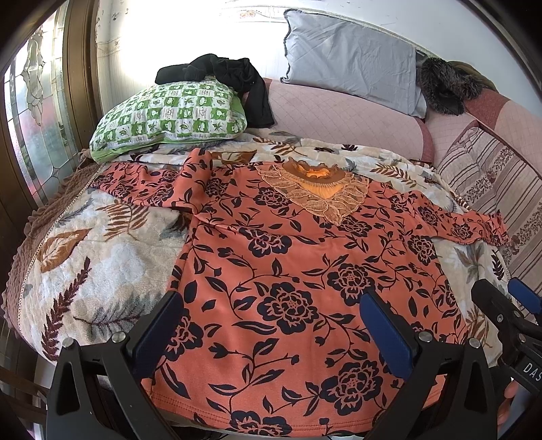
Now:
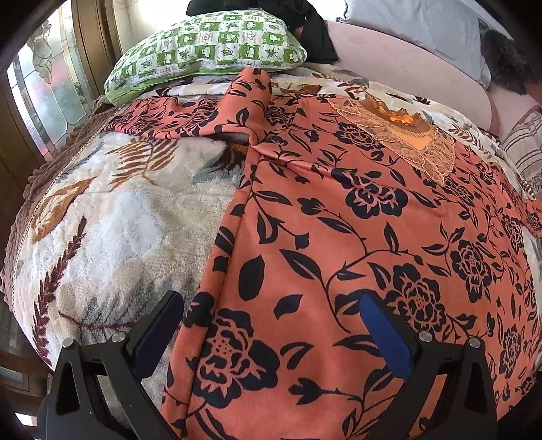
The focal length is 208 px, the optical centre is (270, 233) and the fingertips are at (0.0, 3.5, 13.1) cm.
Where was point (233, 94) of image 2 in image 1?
[183, 176]
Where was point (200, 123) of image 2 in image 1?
[162, 198]
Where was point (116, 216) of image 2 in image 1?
[113, 258]
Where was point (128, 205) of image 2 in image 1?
[121, 252]
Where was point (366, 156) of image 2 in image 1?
[274, 213]
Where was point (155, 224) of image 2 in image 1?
[139, 264]
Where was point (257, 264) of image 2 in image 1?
[193, 284]
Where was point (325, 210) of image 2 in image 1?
[232, 254]
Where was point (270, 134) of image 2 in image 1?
[206, 206]
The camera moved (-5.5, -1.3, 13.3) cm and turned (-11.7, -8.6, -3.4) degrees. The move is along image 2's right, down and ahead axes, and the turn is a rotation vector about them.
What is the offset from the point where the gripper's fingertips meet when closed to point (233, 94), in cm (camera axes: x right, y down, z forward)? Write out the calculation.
In image 1: (183, 176)
Lens distortion: too large to triangulate
Depth by eye: about 21.8 cm
Right of the camera: about -4.7 cm
Down from the camera: about -17.6 cm
From the fingertips = (right, down, depth) - fingertips = (-4.7, -17.6, 21.8) - (0.0, 3.5, 13.1) = (-4.7, -21.1, 8.7) cm
Between the fingers? no
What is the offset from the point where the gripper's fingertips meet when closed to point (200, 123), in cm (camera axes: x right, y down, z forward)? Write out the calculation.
In image 1: (162, 198)
Lens distortion: too large to triangulate
Depth by eye: about 20.9 cm
Right of the camera: about -8.2 cm
Down from the camera: about -12.8 cm
From the fingertips = (right, down, depth) - fingertips = (-8.2, -12.8, 20.9) - (0.0, 3.5, 13.1) = (-8.2, -16.3, 7.8) cm
Between the fingers? no
